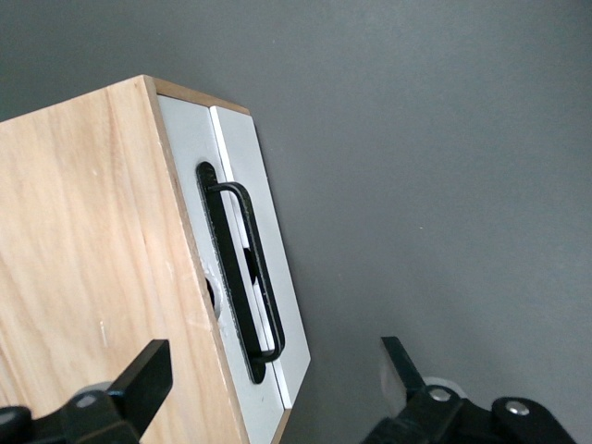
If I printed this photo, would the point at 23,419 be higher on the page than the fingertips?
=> No.
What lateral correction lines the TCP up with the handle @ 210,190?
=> Left by 6.4 cm.
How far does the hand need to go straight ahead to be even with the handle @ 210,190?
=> 14.3 cm.
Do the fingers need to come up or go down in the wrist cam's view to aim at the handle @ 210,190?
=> Up.
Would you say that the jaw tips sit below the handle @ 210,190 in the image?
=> Yes.
